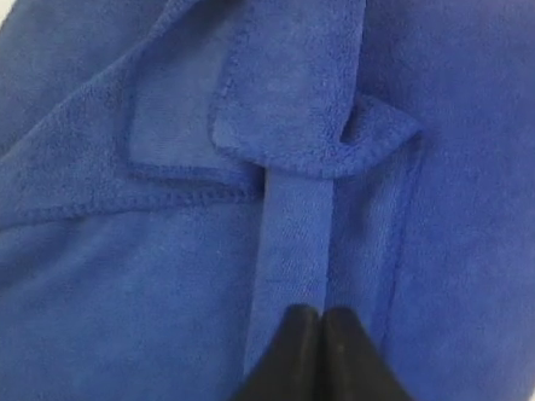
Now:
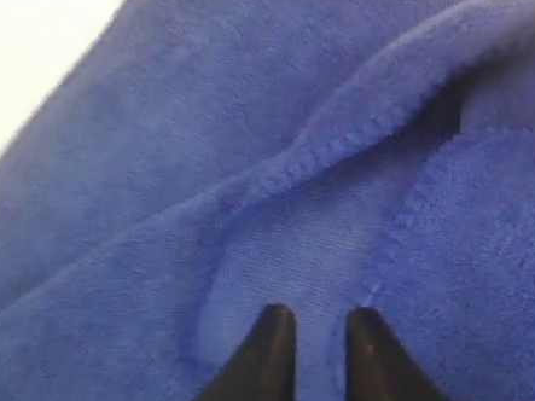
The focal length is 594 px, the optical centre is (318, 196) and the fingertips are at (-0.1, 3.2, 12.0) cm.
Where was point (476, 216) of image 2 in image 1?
[280, 24]
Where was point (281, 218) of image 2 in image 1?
[172, 63]
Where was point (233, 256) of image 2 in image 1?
[145, 94]
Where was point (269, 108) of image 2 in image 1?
out of view
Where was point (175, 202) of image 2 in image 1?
[101, 69]
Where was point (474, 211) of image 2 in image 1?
[278, 21]
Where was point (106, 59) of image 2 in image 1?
out of view
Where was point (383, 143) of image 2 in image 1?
out of view
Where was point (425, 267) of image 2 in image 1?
[256, 64]
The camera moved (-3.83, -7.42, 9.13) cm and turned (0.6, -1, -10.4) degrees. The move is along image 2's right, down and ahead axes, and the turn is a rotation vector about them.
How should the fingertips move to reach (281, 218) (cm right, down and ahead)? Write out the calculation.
Match in image 1: (172, 63)
Lens distortion: small
Corrected for the turn = (172, 63) rotated by (-0.6, 1, 10.4) degrees = (209, 47)
Parallax in y = 47 - 218 = -171 px
Pixels from centre = 47 - 196 = -149 px
Depth = (focal length × move down - pixels from centre × move ahead) / parallax = (594 × (-7.42) - (-149) × 9.13) / (-171) = (-4407.48 - (-1360.37)) / (-171) = -3047.11 / (-171) = 17.8 cm
Right of the camera = (x - centre x) × depth / focal length = (281 - 318) × 17.8 / 594 = -1.1 cm
Down from the camera = (y - centre y) × depth / focal length = (218 - 196) × 17.8 / 594 = 0.7 cm
From the fingertips = (right, down, depth) - fingertips = (-1.1, 0.7, 17.8) - (-0.1, 3.2, 12.0) = (-1.0, -2.5, 5.8) cm
Between the fingers? no
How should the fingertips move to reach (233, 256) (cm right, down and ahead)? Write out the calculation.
Match in image 1: (145, 94)
Lens distortion: small
Corrected for the turn = (145, 94) rotated by (-0.6, 1, 10.4) degrees = (177, 72)
Parallax in y = 72 - 256 = -184 px
Pixels from centre = 72 - 196 = -124 px
Depth = (focal length × move down - pixels from centre × move ahead) / parallax = (594 × (-7.42) - (-124) × 9.13) / (-184) = (-4407.48 - (-1132.12)) / (-184) = -3275.36 / (-184) = 17.8 cm
Right of the camera = (x - centre x) × depth / focal length = (233 - 318) × 17.8 / 594 = -2.5 cm
Down from the camera = (y - centre y) × depth / focal length = (256 - 196) × 17.8 / 594 = 1.8 cm
From the fingertips = (right, down, depth) - fingertips = (-2.5, 1.8, 17.8) - (-0.1, 3.2, 12.0) = (-2.4, -1.4, 5.8) cm
Between the fingers? no
